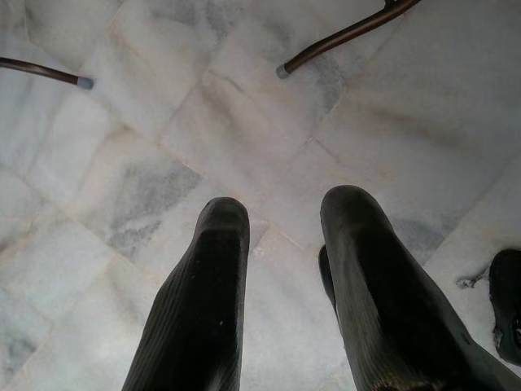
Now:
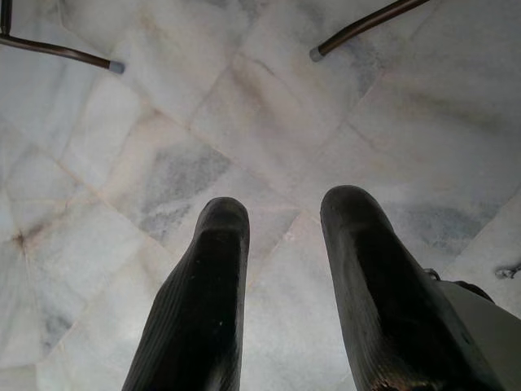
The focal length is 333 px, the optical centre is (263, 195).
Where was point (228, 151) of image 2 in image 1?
[197, 166]
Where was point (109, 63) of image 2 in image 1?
[77, 78]
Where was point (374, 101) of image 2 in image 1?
[339, 117]
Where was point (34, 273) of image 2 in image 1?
out of view
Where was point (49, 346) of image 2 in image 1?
[11, 372]
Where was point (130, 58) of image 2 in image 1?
[99, 74]
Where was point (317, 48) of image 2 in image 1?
[284, 66]
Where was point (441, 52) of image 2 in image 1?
[401, 71]
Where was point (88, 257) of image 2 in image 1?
[55, 276]
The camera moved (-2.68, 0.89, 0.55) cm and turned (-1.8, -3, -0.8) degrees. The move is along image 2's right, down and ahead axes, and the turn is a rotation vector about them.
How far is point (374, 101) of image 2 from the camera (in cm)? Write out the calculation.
Match in image 1: (339, 117)
Lens distortion: small
With the camera's turn undone = (339, 117) rotated by (1.8, 3, 0.8) degrees = (359, 106)
Shift in x = 359 - 374 = -15 px
Pixels from centre = 359 - 263 = 96 px
Depth = (focal length * move right - pixels from centre * move ahead) / shift = (333 * (-2.68) - 96 * 0.55) / (-15) = (-892.44 - 52.8) / (-15) = -945.24 / (-15) = 63.0 cm
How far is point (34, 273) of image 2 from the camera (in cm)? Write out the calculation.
Match in image 1: out of view, so can't triangulate
Estimated depth: about 81.7 cm
